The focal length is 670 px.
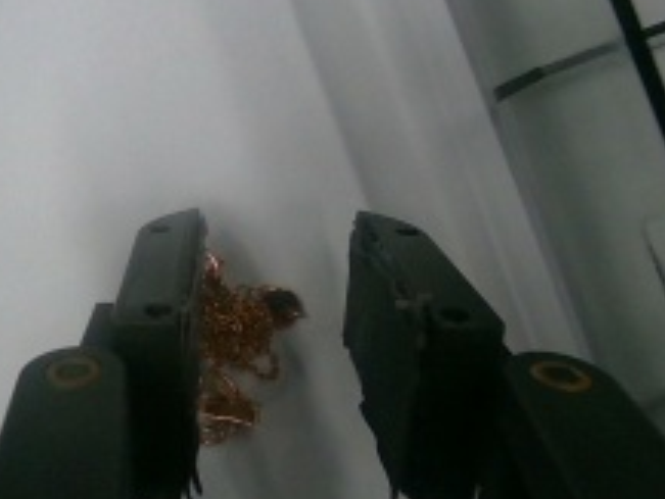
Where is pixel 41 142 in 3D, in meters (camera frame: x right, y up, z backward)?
(-0.050, 0.018, -0.107)

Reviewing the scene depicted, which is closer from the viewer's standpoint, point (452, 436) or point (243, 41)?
point (452, 436)

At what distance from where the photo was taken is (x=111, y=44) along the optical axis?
0.11 metres

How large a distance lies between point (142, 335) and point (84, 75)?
0.193 ft

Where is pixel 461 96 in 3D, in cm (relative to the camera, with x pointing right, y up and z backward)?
(2.2, 2.7, -12.1)

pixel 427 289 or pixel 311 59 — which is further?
pixel 311 59

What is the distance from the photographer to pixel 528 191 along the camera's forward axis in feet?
0.40

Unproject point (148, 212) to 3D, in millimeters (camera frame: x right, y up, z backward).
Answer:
(-31, 6, -111)

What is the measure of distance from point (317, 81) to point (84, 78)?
0.132 feet

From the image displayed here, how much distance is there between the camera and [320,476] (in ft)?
0.38

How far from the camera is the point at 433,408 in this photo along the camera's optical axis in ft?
0.25

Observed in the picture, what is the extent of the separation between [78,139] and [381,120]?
5.2 centimetres

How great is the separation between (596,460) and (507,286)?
63mm

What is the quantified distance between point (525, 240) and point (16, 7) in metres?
0.10

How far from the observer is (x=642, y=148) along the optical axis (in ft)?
0.41

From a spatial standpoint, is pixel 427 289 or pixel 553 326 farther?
pixel 553 326

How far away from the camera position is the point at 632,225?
125 millimetres

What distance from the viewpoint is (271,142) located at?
0.376 feet

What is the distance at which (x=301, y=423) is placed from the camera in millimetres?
116

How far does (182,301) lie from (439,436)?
32 millimetres

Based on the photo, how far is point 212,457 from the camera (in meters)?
0.11
